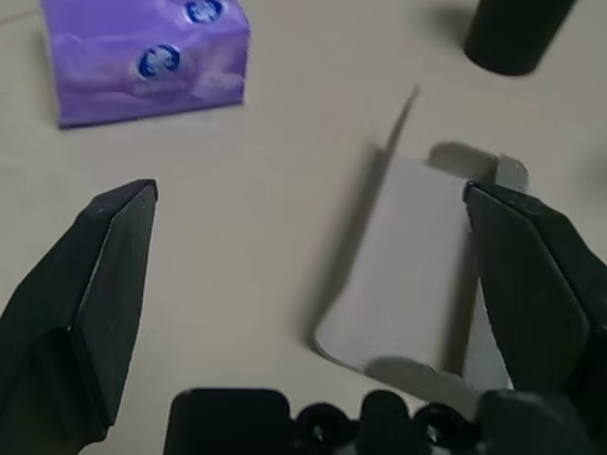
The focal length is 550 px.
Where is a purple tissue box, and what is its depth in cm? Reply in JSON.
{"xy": [139, 49], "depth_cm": 31.0}
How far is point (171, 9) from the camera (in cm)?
32.3
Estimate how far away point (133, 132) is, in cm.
33.8
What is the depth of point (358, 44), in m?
0.44
